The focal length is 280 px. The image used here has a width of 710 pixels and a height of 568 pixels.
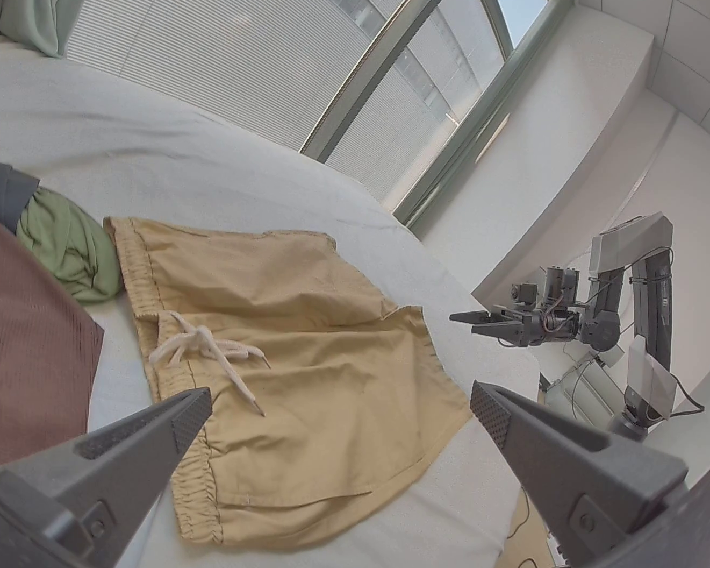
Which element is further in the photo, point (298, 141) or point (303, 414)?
point (298, 141)

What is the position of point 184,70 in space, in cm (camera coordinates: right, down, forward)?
(-67.7, -83.9, 78.9)

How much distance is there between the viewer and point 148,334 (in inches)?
8.15

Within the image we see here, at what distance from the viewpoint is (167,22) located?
2.014 feet

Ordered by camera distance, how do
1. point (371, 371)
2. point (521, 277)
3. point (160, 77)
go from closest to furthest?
point (371, 371), point (160, 77), point (521, 277)

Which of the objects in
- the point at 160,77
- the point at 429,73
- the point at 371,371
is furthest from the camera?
the point at 429,73

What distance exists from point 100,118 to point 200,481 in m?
0.662

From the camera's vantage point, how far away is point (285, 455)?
0.727ft

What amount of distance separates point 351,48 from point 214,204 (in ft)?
4.270

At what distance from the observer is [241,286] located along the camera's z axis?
11.38 inches

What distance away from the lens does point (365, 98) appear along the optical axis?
4.241 feet

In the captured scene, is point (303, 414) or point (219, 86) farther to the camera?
point (219, 86)

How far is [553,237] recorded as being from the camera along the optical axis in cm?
217.8

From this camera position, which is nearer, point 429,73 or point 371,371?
point 371,371

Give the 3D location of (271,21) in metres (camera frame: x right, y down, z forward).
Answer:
(-0.342, -1.107, 0.837)

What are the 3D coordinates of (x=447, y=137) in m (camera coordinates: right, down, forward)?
(0.770, -1.166, 2.019)

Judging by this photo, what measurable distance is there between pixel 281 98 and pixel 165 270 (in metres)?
1.292

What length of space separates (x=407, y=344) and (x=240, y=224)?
37.1cm

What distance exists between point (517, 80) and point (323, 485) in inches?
103.99

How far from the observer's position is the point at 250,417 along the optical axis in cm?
22.8

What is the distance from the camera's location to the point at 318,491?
0.210 meters

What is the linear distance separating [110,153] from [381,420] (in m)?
0.577

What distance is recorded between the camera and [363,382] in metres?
0.365
